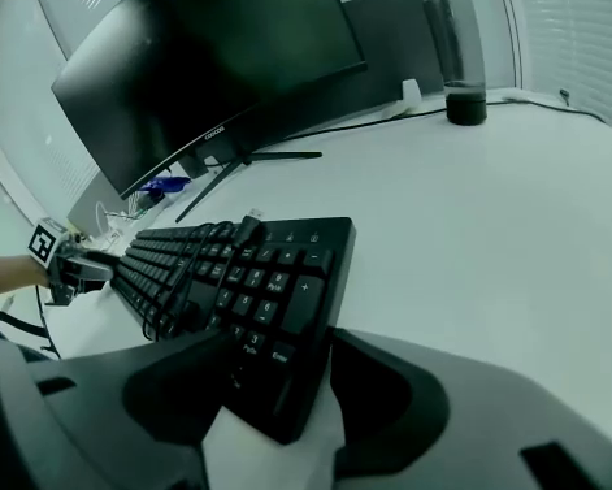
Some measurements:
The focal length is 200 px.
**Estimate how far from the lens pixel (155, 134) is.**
29.4 centimetres

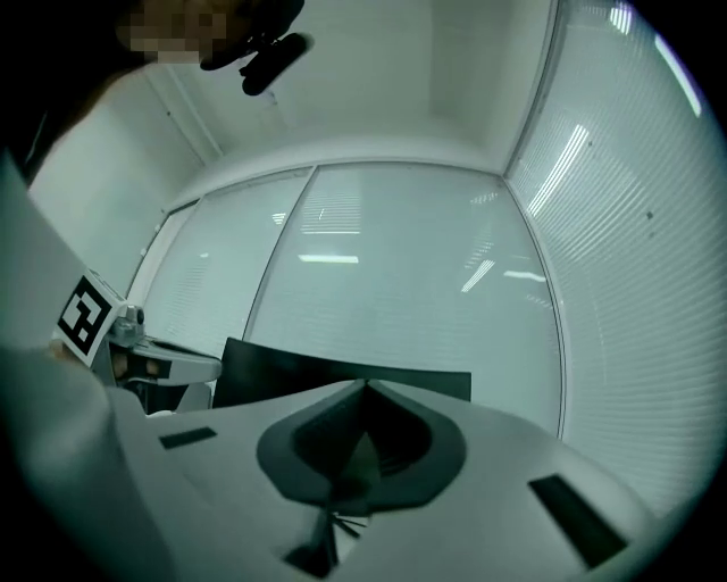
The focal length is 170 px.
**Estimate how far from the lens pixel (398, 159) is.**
97.5 centimetres

